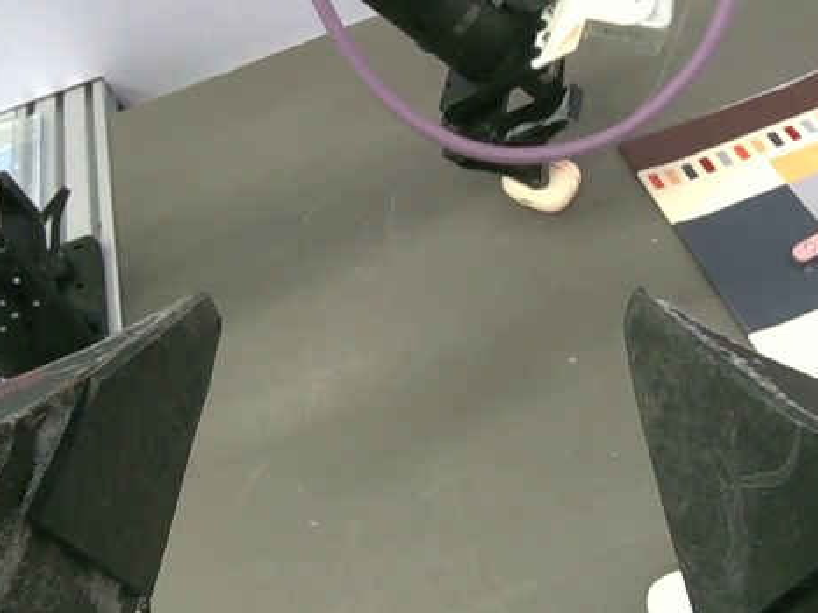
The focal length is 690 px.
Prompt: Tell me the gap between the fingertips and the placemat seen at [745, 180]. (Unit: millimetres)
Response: The placemat seen at [745, 180] lies roughly 414 millimeters from the fingertips.

